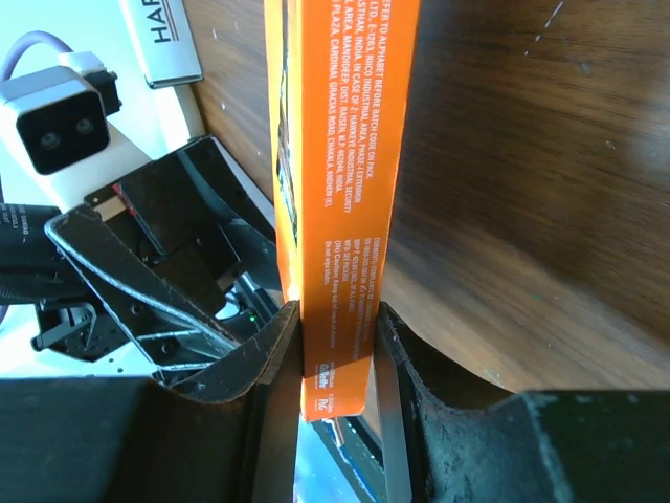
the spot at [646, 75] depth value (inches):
4.1
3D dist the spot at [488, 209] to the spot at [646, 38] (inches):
2.9
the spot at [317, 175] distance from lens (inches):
3.8
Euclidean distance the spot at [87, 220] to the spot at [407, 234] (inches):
6.5
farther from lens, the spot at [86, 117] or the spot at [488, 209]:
spot at [86, 117]
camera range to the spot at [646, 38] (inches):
4.0
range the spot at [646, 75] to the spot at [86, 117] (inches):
9.3
